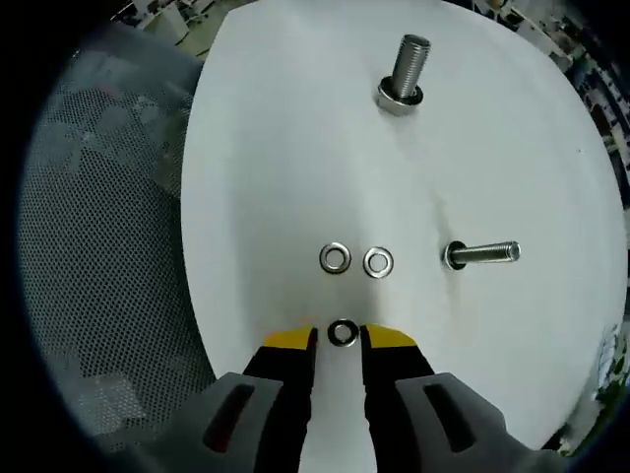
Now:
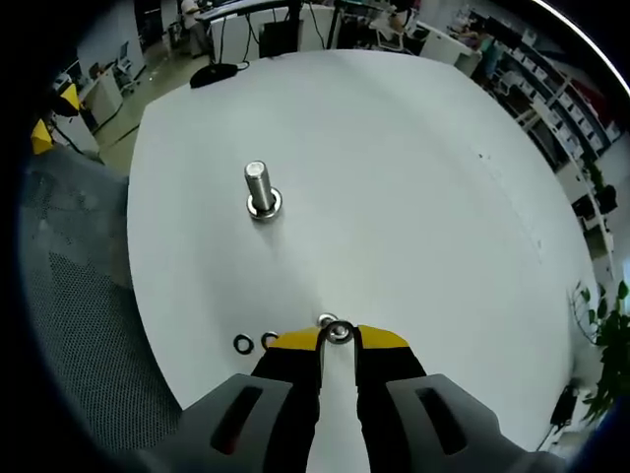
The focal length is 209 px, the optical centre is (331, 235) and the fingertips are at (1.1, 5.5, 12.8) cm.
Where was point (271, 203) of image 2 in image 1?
[411, 93]
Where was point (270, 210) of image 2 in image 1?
[407, 99]
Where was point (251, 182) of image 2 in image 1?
[408, 50]
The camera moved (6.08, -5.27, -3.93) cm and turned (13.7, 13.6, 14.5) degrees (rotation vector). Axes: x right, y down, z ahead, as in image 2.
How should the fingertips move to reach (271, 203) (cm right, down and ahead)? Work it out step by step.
In image 1: (411, 93)
Lens distortion: too large to triangulate
Estimated depth ≈ 19.0 cm
Right of the camera ≈ -5.7 cm
Down from the camera ≈ -3.1 cm
Offset = (right, down, depth) - fingertips = (-5.7, -3.1, 19.0) - (1.1, 5.5, 12.8) = (-6.8, -8.6, 6.2) cm
Between the fingers? no
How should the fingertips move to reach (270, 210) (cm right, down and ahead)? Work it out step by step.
In image 1: (407, 99)
Lens distortion: too large to triangulate
Estimated depth ≈ 19.3 cm
Right of the camera ≈ -5.8 cm
Down from the camera ≈ -2.4 cm
Offset = (right, down, depth) - fingertips = (-5.8, -2.4, 19.3) - (1.1, 5.5, 12.8) = (-6.9, -7.9, 6.5) cm
Between the fingers? no
